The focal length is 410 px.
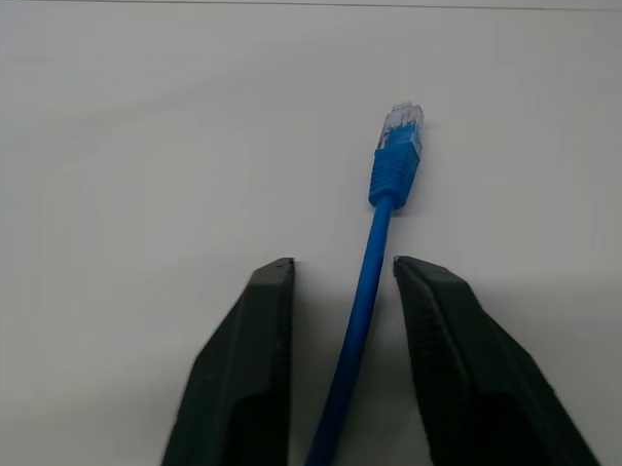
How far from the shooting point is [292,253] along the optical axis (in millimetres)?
115

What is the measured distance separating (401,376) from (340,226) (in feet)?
0.153

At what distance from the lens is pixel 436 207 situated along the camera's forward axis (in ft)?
0.419

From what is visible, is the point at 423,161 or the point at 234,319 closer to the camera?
the point at 234,319

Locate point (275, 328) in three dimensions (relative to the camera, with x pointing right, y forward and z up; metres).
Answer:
(-0.006, 0.068, -0.016)

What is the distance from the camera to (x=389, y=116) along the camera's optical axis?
13.7 centimetres

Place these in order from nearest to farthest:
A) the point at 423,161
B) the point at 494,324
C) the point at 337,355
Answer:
the point at 494,324
the point at 337,355
the point at 423,161

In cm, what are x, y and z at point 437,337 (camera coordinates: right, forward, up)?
(2.2, 6.9, -1.8)

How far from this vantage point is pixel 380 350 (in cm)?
9.7

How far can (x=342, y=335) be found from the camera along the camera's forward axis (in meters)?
0.100

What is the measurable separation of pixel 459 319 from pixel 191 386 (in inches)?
1.76

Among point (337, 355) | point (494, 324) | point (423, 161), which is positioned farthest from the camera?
point (423, 161)

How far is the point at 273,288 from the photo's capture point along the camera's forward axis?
7.6cm

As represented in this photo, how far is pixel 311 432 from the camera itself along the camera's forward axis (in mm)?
87

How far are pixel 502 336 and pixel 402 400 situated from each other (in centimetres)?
3.3

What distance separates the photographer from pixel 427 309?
75 millimetres

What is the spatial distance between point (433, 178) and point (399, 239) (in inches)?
1.12

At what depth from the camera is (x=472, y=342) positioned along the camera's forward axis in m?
0.064

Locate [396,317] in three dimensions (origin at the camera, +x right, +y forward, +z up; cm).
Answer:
(2.1, 10.3, -2.1)

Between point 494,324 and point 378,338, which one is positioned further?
point 378,338

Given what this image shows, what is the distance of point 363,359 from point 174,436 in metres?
0.050

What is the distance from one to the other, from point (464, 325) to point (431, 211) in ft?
0.212
